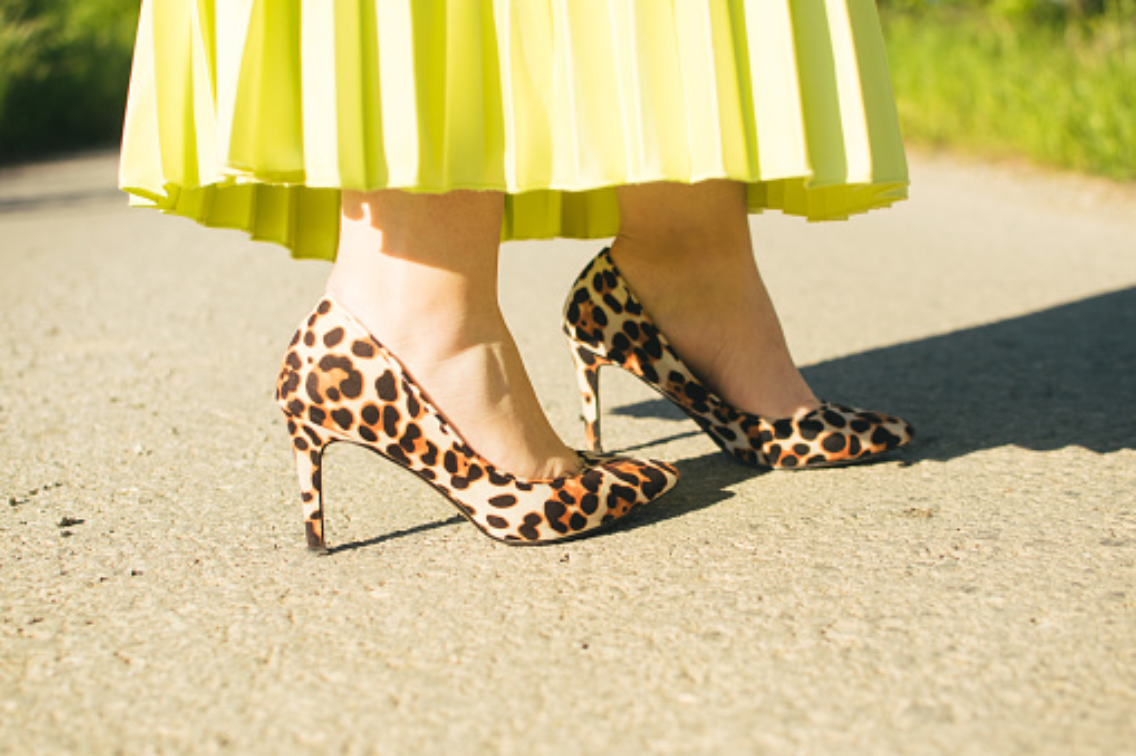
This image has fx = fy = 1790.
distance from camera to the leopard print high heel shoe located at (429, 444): 1052 mm
